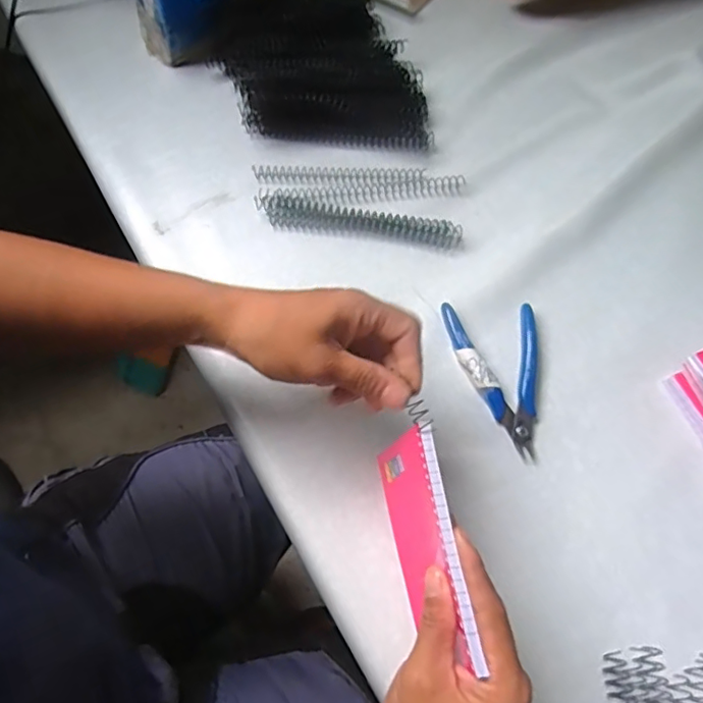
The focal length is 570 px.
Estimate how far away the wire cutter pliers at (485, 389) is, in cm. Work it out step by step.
Edge pixels: (524, 303), (524, 460)
Actual span across the view ≈ 11.8 cm
Span in pixels = 460 - 303 = 157 px
Distance from the camera = focal length * actual span / span in pixels = 570 * 11.8 / 157 = 42.8 cm
